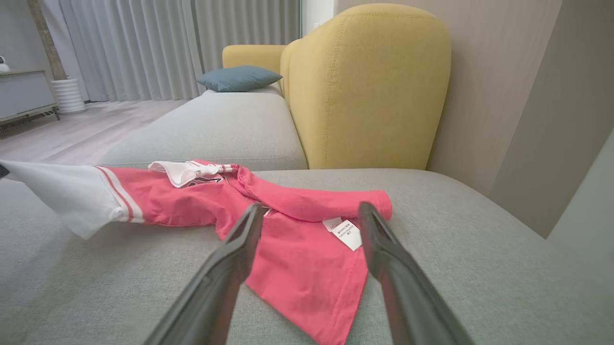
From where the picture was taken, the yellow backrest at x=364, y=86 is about 501 mm away.
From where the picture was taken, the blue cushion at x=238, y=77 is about 1558 mm away.
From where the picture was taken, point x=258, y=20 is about 3100 mm away.
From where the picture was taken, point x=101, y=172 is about 264 mm away.
